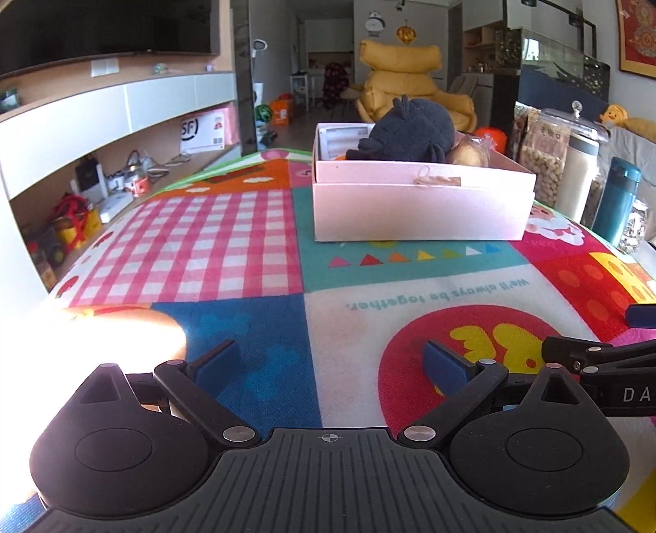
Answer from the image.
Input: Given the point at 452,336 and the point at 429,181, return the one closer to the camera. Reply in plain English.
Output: Closer: the point at 452,336
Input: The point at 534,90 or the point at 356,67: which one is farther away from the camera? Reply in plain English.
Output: I think the point at 356,67.
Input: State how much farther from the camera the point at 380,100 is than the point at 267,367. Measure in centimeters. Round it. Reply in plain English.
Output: It's 148 cm farther away.
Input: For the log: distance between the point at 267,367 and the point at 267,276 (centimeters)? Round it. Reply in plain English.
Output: Roughly 8 cm.
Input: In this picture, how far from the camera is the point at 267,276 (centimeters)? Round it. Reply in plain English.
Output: About 21 cm.
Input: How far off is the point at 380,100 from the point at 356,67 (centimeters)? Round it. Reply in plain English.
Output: Looks like 389 cm.
